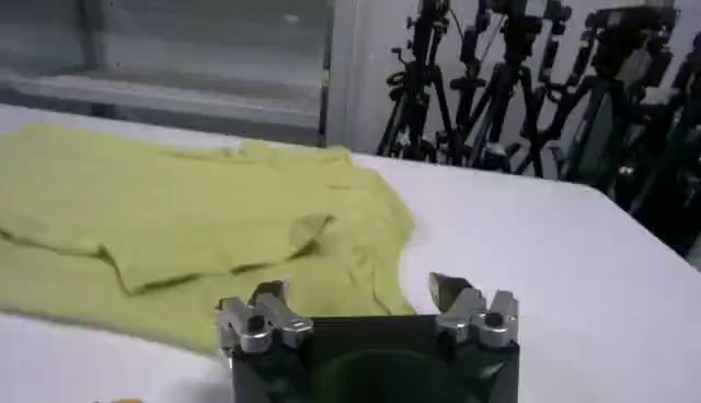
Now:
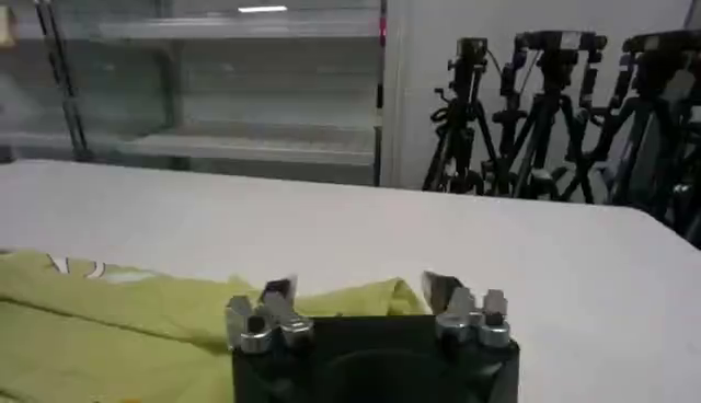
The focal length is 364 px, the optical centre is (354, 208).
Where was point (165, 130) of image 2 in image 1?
[81, 71]
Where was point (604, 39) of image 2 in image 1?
[568, 10]
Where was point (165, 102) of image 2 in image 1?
[83, 39]
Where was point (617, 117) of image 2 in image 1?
[573, 95]
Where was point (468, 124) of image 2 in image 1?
[424, 89]
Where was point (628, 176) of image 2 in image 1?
[578, 157]
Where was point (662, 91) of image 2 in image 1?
[618, 70]
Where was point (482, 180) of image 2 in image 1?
[435, 151]
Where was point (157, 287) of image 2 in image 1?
out of view
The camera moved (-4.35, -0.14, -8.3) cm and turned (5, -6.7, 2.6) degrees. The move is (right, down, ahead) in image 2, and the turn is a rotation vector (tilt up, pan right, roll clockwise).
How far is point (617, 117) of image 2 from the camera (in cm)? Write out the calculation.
Same point in image 1: (573, 95)
Lens distortion: small
Without the rotation = (573, 95) rotated by (-5, 6.7, -2.6) degrees = (624, 110)
Disparity in x = 624 - 617 = 7 px, too small to triangulate
Depth ≈ 116.2 cm
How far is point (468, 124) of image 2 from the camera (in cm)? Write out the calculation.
Same point in image 1: (424, 89)
Lens distortion: small
Without the rotation = (424, 89) rotated by (-5, 6.7, -2.6) degrees = (462, 116)
Disparity in y = 116 - 124 = -8 px, too small to triangulate
Depth ≈ 104.7 cm
